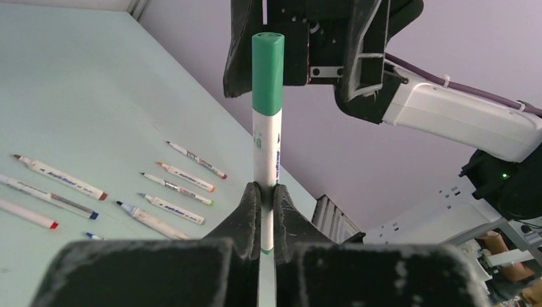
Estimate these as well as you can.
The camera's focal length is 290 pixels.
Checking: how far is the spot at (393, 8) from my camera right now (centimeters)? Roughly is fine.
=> 27
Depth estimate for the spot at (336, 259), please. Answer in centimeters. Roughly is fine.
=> 3
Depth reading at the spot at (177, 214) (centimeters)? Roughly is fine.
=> 45
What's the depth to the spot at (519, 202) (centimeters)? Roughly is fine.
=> 34
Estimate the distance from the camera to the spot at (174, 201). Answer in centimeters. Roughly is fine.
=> 47
